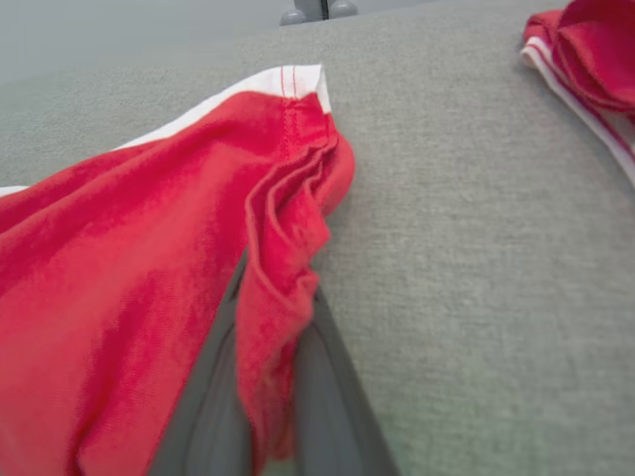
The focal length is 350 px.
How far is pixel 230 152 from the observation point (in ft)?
0.45

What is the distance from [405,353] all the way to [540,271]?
4.9 cm

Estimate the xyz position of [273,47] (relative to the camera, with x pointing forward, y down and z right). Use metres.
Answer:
(0.222, -0.125, -0.029)

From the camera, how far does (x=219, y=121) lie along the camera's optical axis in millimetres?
140

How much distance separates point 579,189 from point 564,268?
0.03 m

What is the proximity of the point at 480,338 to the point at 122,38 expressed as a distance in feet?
2.19

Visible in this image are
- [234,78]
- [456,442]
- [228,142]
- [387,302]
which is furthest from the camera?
[234,78]

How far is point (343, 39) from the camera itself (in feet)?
0.70

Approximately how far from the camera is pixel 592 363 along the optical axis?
0.327ft

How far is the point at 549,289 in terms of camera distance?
0.365ft

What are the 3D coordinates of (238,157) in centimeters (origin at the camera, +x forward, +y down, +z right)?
(13.4, -3.2, -3.1)

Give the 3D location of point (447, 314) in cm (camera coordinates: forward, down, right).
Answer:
(11.1, 2.3, 3.9)

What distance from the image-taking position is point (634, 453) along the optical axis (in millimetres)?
89

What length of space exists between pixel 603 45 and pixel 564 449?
13.2 centimetres

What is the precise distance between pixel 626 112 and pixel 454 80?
0.07 meters

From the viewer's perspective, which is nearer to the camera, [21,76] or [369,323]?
[369,323]

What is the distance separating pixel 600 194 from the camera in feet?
0.41

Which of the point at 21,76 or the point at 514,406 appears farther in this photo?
the point at 21,76

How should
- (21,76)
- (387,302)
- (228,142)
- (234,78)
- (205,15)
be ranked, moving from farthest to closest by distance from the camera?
(21,76), (205,15), (234,78), (228,142), (387,302)

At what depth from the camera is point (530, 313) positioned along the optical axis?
0.11 m

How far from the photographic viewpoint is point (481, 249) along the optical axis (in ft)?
0.40
